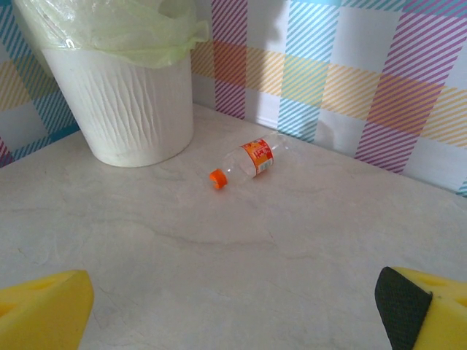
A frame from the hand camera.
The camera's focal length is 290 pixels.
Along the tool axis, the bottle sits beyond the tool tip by 38.7 cm.
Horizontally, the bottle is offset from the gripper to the right.
